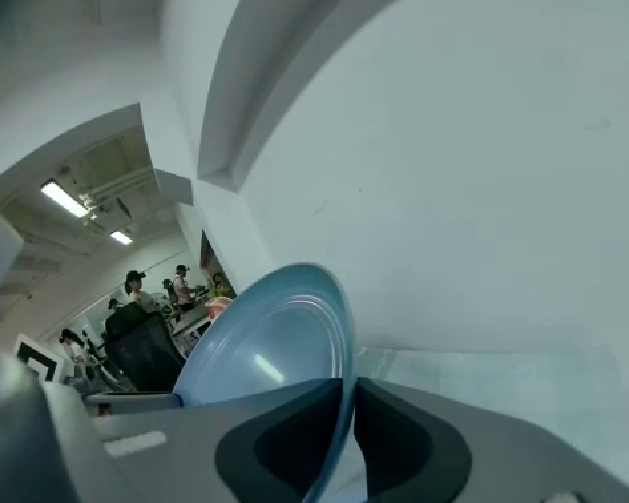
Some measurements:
camera range to the spot at pixel (375, 278) ... 0.50 meters
camera range to the spot at pixel (443, 100) ... 0.23 meters
camera range to the spot at pixel (201, 163) ... 0.82 meters
